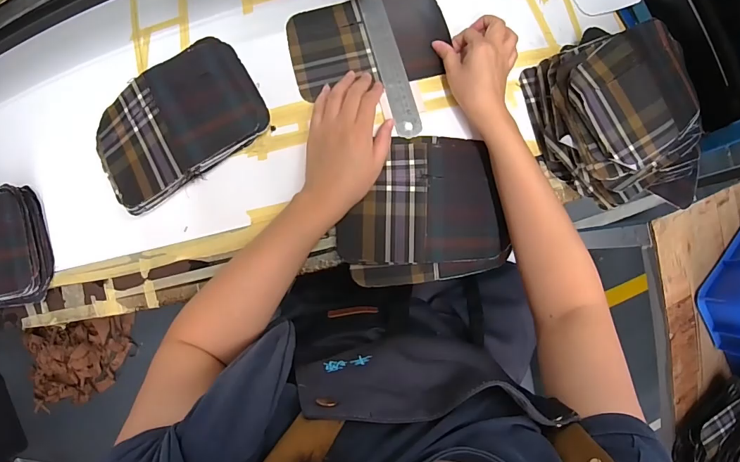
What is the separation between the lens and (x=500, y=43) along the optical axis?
18.05 inches

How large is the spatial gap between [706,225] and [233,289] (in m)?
0.672

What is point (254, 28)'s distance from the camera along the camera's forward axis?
0.493 metres

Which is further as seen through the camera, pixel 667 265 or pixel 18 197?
pixel 667 265

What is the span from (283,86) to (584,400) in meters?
0.460

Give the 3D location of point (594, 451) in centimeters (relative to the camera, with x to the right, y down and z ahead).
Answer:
(15.9, 16.5, 25.2)

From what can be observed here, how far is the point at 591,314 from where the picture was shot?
0.379 metres

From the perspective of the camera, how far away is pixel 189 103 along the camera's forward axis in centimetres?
44.1

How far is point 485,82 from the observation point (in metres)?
0.442

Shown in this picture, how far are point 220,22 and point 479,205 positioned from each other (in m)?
0.401

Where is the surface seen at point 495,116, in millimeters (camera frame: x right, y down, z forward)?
(137, -121, 442)

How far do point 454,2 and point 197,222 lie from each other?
0.421 m

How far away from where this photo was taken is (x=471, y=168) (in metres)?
0.487

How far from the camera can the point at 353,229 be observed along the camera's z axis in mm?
482

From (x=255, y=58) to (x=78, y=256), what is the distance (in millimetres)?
347

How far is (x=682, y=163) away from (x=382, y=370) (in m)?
0.420

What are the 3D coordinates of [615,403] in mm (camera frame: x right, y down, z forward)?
(194, 145, 287)

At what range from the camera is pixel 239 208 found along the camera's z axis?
48.3 cm

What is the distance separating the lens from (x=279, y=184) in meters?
0.489
